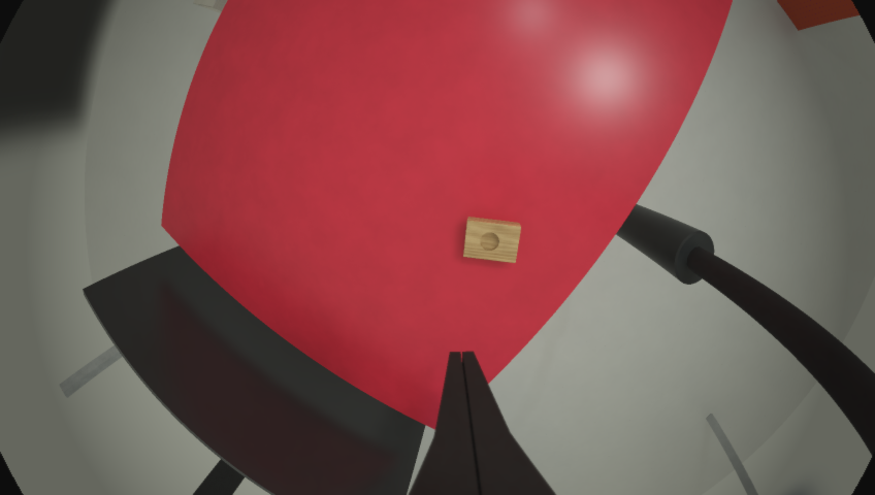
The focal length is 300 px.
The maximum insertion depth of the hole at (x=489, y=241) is 0.010 m.
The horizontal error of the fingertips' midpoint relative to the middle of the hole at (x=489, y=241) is 0.017 m.
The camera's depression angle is 70 deg.
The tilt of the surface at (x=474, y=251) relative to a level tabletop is 0 deg.
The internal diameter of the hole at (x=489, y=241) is 0.026 m.
